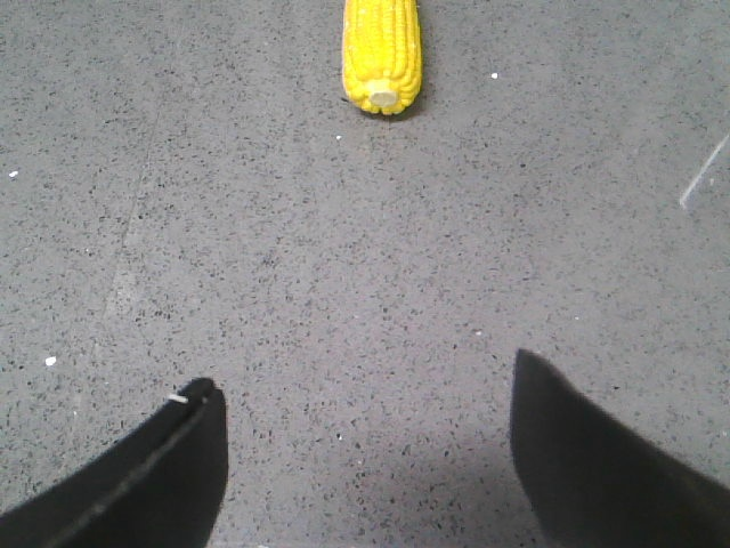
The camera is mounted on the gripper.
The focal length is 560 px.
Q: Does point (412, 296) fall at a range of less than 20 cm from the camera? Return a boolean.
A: False
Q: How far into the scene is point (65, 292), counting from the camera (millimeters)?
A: 307 mm.
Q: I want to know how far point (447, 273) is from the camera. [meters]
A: 0.314 m.
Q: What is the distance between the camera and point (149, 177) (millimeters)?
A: 347 mm.
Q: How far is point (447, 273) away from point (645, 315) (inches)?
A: 4.2 in.
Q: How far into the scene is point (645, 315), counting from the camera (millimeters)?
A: 301 mm.
